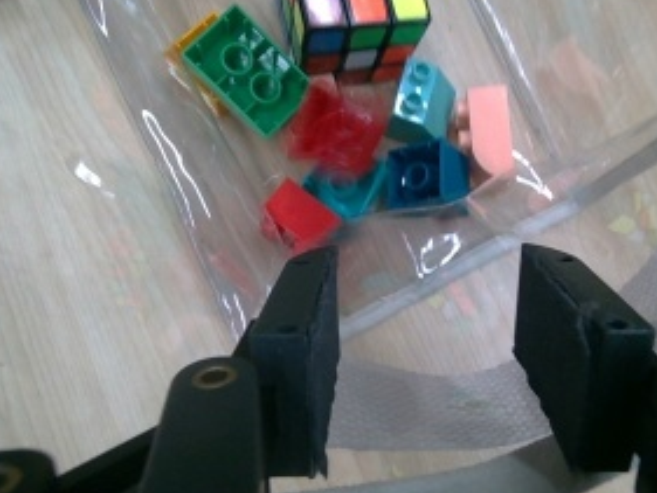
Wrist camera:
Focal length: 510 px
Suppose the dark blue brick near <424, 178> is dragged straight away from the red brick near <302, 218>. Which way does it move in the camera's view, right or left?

right

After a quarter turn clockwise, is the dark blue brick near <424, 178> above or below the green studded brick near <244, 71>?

below

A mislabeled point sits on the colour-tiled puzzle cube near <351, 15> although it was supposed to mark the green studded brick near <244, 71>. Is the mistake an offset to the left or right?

right

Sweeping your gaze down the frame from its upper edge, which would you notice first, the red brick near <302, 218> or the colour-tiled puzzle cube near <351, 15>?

the colour-tiled puzzle cube

